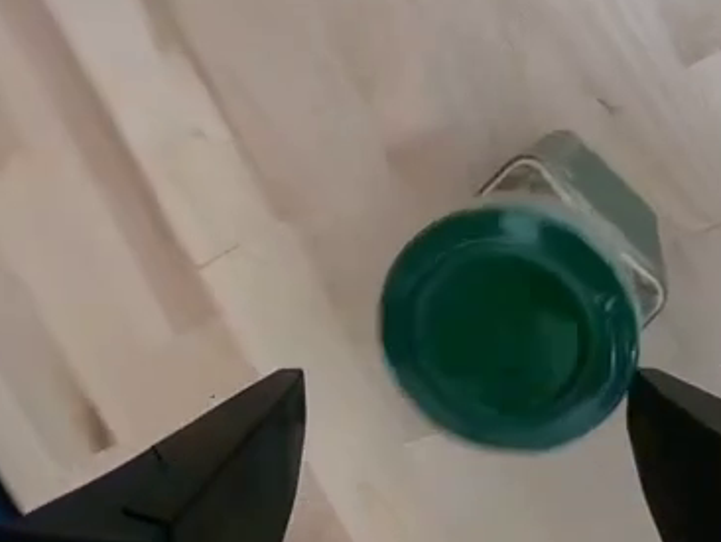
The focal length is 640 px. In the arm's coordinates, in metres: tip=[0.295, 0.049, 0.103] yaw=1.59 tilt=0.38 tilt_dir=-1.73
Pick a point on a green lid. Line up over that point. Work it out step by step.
Green lid: pixel (511, 326)
Spot straight below the gripper: (466, 389)
Error right in the image ≈ 0.006 m
Error up in the image ≈ 0.013 m
Image right, in the arm's axes = (cos(yaw), sin(yaw)) = (cos(1.59), sin(1.59)) = (-0.019, 1.000)
Image up, in the arm's axes = (-sin(yaw), cos(yaw)) = (-1.000, -0.019)
Move = error right * image right + error up * image up = 0.006 * (-0.019, 1.000) + 0.013 * (-1.000, -0.019) = (-0.013, 0.006) m
New position = tip + move = (0.295, 0.049) + (-0.013, 0.006) = (0.282, 0.055) m
Distance to move = sqrt((-0.013)^2 + 0.006^2) = 0.014 m
Lined up before the move (within 0.02 m)? 0.014 < 0.02, so yes
